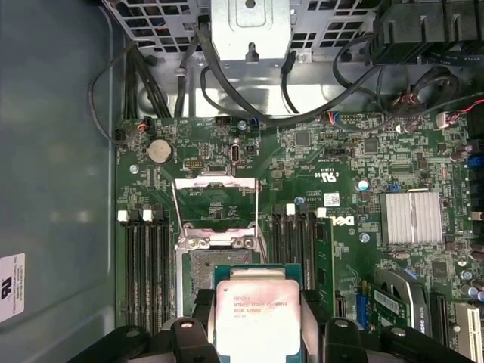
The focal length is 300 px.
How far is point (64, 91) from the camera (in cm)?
19.0
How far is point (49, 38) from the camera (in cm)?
17.5
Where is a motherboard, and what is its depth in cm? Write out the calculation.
Position in the image: (367, 209)
Opposite edges: (116, 241), (469, 238)
Apparent size = √((469 - 116)² + (241 - 238)²) = 353 px
Actual size ≈ 29.7 cm
Depth = focal length · actual size / apparent size = 300 · 29.7 / 353 = 25.2 cm
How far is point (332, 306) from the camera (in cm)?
21.6
